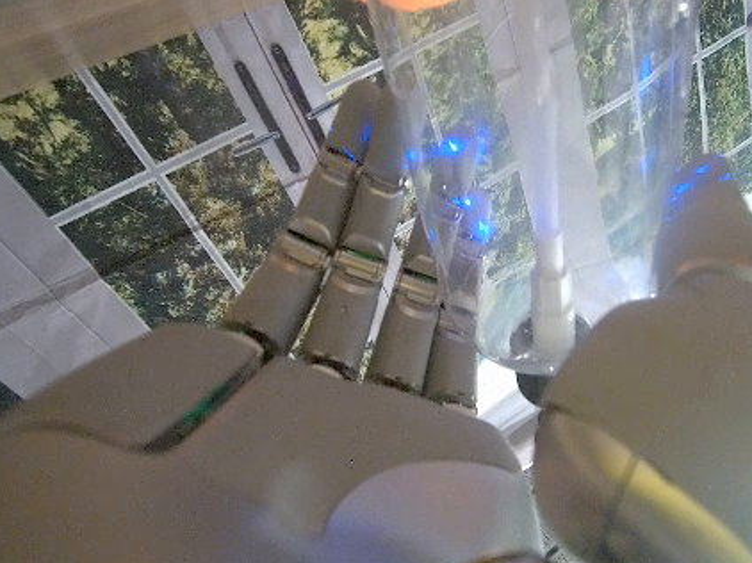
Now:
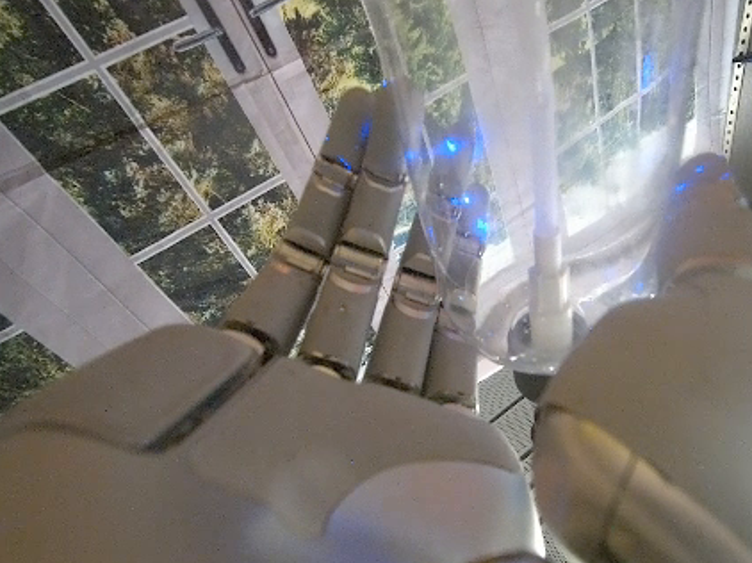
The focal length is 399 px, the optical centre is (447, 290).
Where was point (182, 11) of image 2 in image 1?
[242, 118]
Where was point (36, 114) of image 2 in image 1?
[96, 223]
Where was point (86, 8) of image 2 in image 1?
[151, 121]
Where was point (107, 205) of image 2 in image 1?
[156, 306]
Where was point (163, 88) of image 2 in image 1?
[219, 191]
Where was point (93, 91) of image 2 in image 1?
[152, 198]
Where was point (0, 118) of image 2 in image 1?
[62, 228]
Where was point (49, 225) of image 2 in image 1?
[98, 328]
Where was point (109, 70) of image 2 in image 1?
[168, 177]
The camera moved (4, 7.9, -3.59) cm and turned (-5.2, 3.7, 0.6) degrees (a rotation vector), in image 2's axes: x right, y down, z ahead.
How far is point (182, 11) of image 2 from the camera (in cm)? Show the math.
In image 1: (242, 118)
Lens distortion: small, but non-square pixels can throw off triangulation
Estimated depth ≈ 47.3 cm
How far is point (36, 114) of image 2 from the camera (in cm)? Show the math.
In image 1: (96, 223)
Lens distortion: small, but non-square pixels can throw off triangulation
Estimated depth ≈ 45.4 cm
